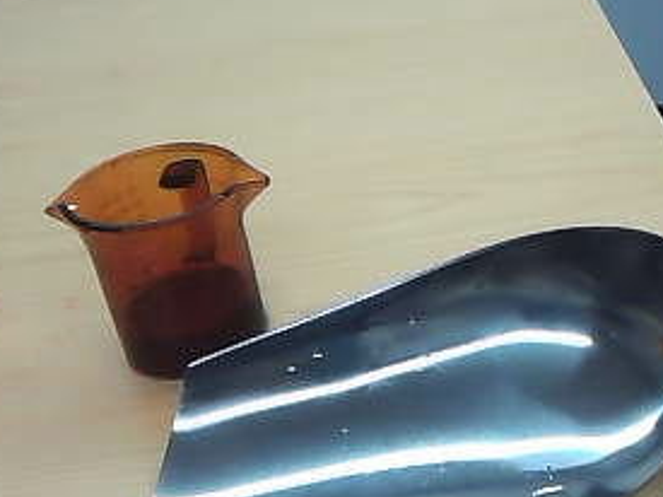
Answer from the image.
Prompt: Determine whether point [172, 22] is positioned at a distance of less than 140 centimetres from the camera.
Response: Yes

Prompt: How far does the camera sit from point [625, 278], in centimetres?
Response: 30 centimetres

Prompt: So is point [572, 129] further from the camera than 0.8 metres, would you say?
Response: No

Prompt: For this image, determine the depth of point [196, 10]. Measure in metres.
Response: 0.70 metres

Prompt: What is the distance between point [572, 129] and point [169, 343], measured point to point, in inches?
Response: 9 inches

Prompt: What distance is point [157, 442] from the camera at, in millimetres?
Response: 351 millimetres

